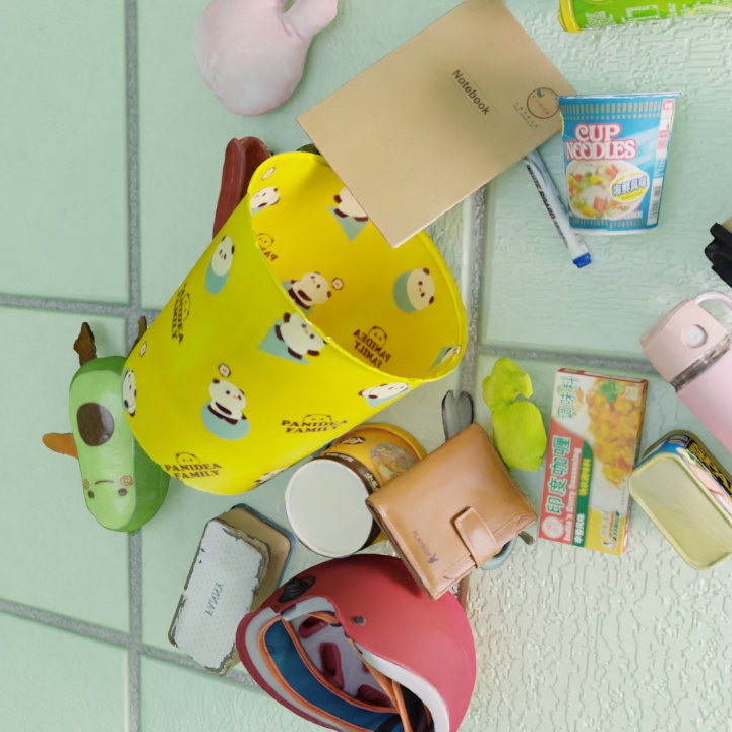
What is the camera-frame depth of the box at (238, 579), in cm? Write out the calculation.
Opposite edges: (262, 514), (190, 657)
True size parallel to the image plane: about 17.2 cm
Size in pixels = sqrt((262 - 190)^2 + (657 - 514)^2) = 160 px
Focal length: about 930 px
Depth = focal length * true size / size in pixels = 930 * 17.2 / 160 = 100.0 cm
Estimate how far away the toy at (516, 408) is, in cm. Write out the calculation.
Opposite edges: (500, 358), (529, 471)
True size parallel to the image plane: about 10.6 cm
Size in pixels = sqrt((529 - 500)^2 + (471 - 358)^2) = 117 px
Depth = focal length * true size / size in pixels = 930 * 10.6 / 117 = 84.3 cm
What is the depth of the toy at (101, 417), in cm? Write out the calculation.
Opposite edges: (81, 324), (152, 519)
True size parallel to the image plane: about 22.7 cm
Size in pixels = sqrt((152 - 81)^2 + (519 - 324)^2) = 208 px
Depth = focal length * true size / size in pixels = 930 * 22.7 / 208 = 101.5 cm
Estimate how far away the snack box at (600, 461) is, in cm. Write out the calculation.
Opposite edges: (602, 375), (581, 547)
True size parallel to the image plane: about 15.4 cm
Size in pixels = sqrt((602 - 581)^2 + (547 - 375)^2) = 173 px
Depth = focal length * true size / size in pixels = 930 * 15.4 / 173 = 82.8 cm
